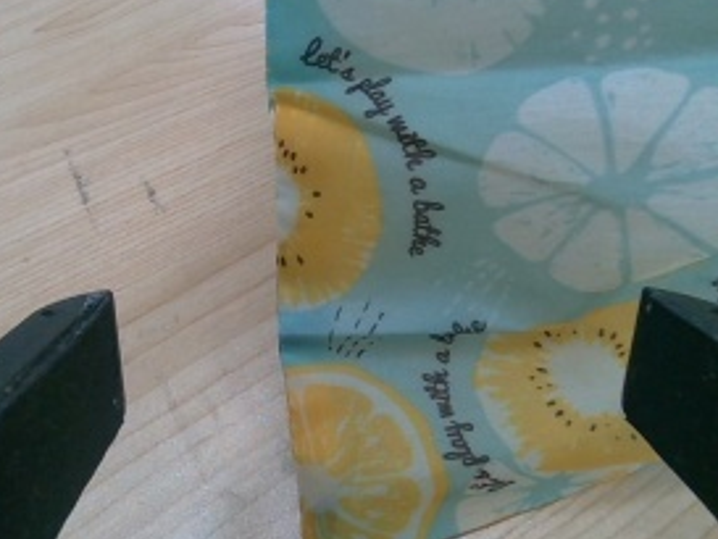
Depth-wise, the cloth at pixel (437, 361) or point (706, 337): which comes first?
point (706, 337)

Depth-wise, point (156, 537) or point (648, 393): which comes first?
point (648, 393)

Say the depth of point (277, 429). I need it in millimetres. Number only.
143

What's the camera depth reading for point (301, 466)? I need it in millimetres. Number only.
135

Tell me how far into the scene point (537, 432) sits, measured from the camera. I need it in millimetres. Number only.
137

